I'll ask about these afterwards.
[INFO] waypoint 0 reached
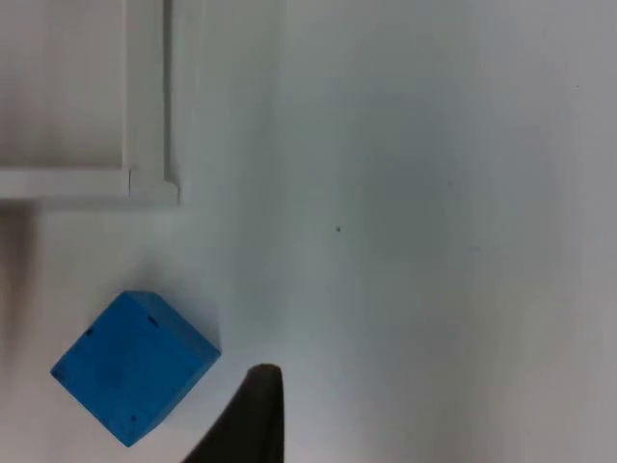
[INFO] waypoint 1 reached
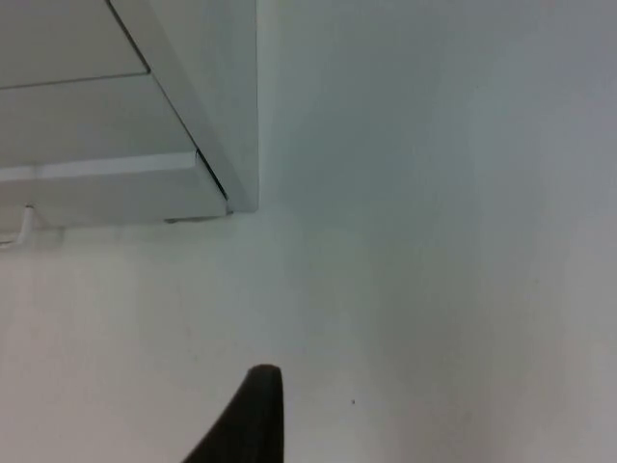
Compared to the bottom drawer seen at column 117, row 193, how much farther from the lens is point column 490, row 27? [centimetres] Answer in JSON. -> {"result_cm": 8.9}
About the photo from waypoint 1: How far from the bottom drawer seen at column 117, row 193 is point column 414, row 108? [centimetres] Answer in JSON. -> {"result_cm": 23.2}
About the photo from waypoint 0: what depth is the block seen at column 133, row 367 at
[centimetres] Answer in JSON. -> {"result_cm": 26.3}
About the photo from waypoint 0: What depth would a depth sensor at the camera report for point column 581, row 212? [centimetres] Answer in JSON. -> {"result_cm": 30.8}
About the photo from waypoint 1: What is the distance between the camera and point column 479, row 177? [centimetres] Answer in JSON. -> {"result_cm": 43.3}
